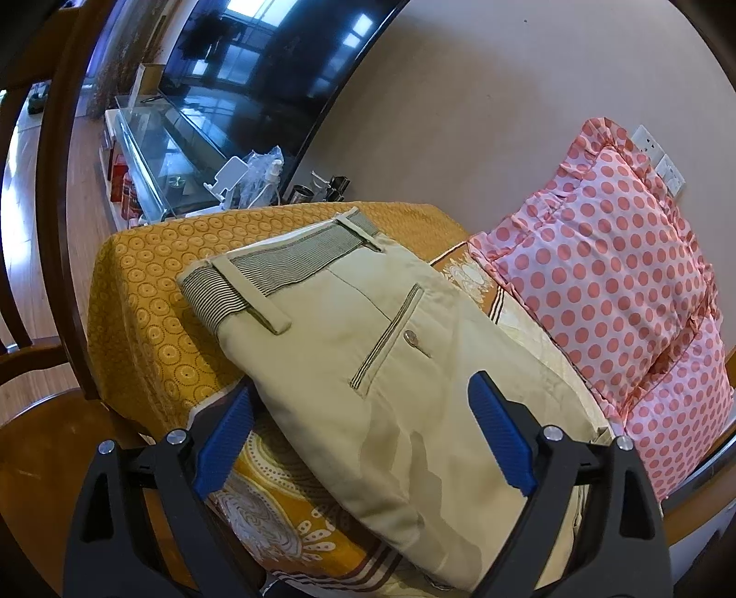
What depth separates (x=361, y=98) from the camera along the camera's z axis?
23.67 inches

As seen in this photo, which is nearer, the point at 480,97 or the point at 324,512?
the point at 324,512

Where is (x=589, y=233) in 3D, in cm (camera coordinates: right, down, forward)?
(39.3, -11.9, 37.6)

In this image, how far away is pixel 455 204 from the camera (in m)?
0.583

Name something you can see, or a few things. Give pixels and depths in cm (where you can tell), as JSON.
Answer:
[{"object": "television", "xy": [275, 60]}, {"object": "wooden chair", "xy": [50, 257]}, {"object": "pink polka-dot pillow", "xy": [617, 275]}, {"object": "mustard patterned bed cover", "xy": [152, 294], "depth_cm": 11.3}]

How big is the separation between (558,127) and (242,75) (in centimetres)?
82.9

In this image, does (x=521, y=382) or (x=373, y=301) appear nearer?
(x=373, y=301)

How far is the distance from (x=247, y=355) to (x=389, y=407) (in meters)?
0.070

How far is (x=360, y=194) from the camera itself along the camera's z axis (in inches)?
27.09

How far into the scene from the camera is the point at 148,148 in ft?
2.357

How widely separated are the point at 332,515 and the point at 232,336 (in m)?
0.086

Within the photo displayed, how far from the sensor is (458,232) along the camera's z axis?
500mm

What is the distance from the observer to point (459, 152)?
54.2 cm

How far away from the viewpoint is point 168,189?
59.0 cm

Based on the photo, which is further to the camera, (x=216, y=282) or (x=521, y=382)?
(x=521, y=382)

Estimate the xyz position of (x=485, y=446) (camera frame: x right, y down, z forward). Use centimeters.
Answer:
(6.8, 8.4, 13.8)

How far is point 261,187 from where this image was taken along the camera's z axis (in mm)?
556

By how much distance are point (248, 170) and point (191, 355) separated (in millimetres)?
533
